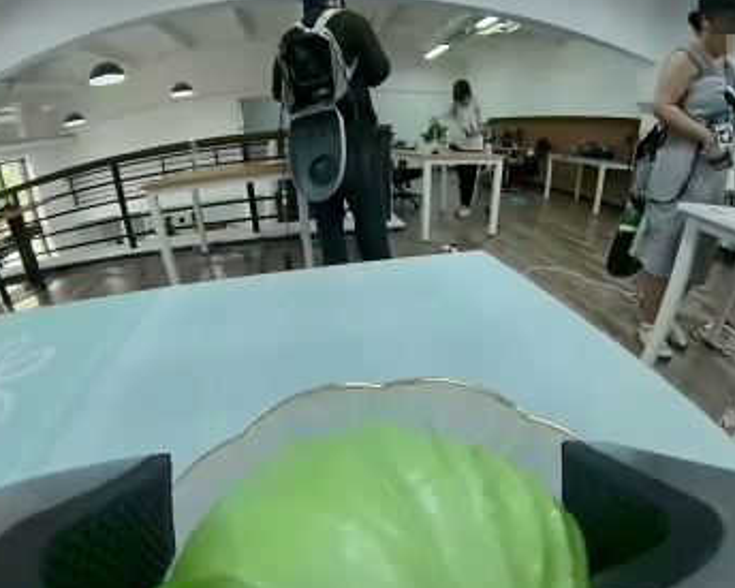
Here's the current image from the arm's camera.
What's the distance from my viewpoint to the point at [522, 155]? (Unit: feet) 17.5 feet or so.
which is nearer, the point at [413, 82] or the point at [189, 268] That's the point at [189, 268].
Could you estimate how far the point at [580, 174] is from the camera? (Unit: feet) I'd say 15.2 feet.
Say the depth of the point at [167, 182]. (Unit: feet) I'd say 5.5 feet.
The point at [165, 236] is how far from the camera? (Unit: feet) Close to 5.9 feet.
